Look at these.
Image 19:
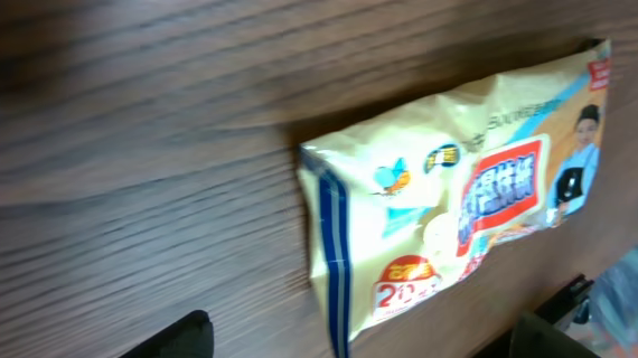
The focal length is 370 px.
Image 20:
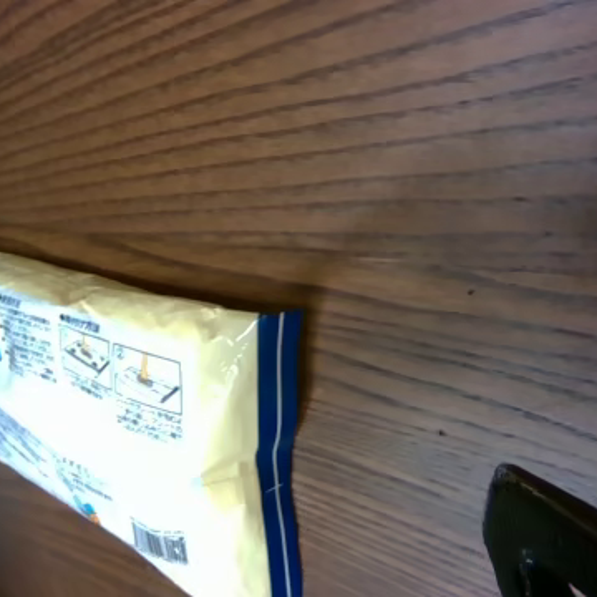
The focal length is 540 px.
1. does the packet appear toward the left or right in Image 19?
right
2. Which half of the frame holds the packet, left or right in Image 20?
left
